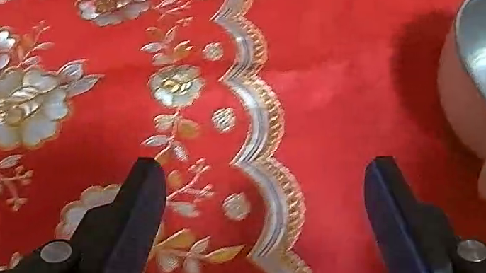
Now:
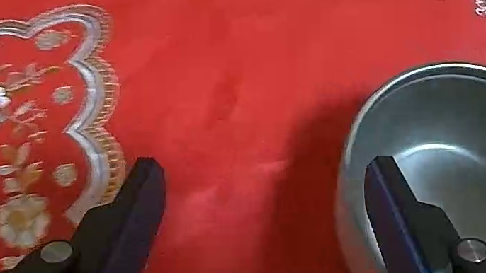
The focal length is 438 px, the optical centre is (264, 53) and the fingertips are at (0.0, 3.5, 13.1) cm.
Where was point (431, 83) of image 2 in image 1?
out of view
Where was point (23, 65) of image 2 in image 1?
out of view
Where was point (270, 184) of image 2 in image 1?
[386, 66]
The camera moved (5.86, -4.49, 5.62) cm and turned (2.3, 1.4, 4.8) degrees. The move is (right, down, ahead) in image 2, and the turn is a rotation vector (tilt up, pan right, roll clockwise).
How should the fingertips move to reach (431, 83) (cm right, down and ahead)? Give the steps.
Match in image 1: out of view, so can't triangulate
Estimated depth ≈ 16.6 cm
Right of the camera ≈ 6.7 cm
Down from the camera ≈ 1.2 cm
Offset = (right, down, depth) − fingertips = (6.7, 1.2, 16.6) − (0.0, 3.5, 13.1) = (6.7, -2.3, 3.5) cm
Is that point where the fingertips would close? no
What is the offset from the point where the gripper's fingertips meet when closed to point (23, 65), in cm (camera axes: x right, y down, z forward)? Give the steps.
Match in image 1: out of view, so can't triangulate
Estimated depth ≈ 22.3 cm
Right of the camera ≈ -13.7 cm
Down from the camera ≈ 0.7 cm
Offset = (right, down, depth) − fingertips = (-13.7, 0.7, 22.3) − (0.0, 3.5, 13.1) = (-13.7, -2.8, 9.2) cm
Is that point where the fingertips would close? no
